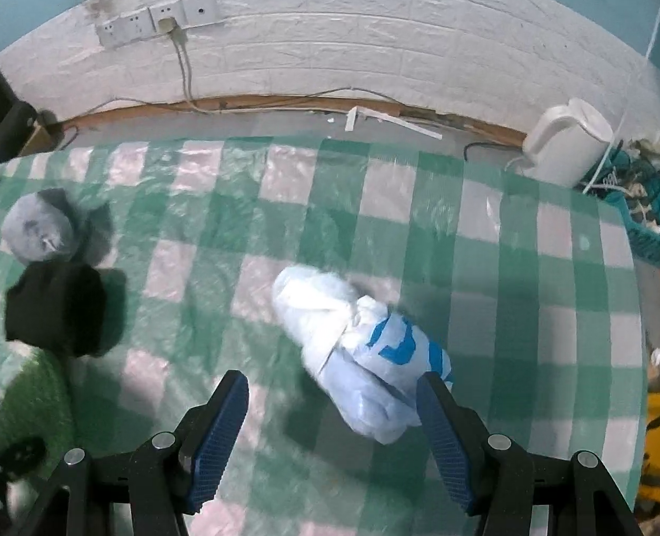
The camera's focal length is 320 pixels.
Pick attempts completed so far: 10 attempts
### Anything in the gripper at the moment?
No, it looks empty

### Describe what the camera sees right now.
A gripper's two open fingers are over a table with a checked cover, with a white and blue bundle in the middle, a few soft-looking items at the left, and a white brick-patterned wall behind.

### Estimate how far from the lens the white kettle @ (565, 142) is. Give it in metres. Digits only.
0.493

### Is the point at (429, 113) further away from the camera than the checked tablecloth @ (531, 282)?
Yes

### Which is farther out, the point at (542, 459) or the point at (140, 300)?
point at (140, 300)

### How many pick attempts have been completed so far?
10 attempts

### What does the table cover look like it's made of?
It looks like thin, shiny plastic.

